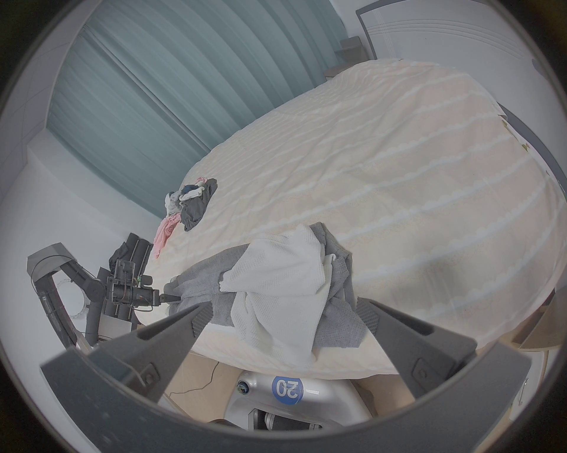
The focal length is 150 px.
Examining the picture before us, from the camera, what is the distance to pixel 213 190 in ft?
2.323

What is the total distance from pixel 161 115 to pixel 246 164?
140.9cm

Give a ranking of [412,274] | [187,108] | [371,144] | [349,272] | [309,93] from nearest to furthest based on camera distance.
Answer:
[412,274], [349,272], [371,144], [309,93], [187,108]

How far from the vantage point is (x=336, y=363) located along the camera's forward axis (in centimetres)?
17.6

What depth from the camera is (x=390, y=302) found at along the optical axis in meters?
0.174

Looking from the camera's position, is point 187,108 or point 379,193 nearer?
point 379,193

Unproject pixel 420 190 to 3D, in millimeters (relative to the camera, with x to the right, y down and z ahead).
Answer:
(244, -64, 208)

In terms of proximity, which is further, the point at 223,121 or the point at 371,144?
the point at 223,121

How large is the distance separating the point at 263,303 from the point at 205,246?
1.150 ft

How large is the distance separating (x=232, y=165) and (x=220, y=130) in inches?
37.44

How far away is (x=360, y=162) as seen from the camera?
310 mm

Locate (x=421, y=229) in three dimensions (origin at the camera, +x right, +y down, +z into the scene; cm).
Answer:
(21.8, 0.4, 18.6)

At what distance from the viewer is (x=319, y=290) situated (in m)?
0.213

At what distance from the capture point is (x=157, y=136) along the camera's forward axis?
1206 mm

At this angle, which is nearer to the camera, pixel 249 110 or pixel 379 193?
pixel 379 193

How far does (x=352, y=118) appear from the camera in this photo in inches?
15.57

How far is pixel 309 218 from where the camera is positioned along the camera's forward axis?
0.324 meters

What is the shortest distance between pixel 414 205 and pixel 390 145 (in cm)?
16.7

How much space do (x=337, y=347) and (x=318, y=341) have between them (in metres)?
0.039

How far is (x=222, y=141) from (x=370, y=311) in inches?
71.30

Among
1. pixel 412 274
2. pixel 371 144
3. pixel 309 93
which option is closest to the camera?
pixel 412 274

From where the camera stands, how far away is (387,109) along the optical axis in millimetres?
304

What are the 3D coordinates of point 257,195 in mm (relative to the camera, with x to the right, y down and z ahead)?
(-81, -101, 470)
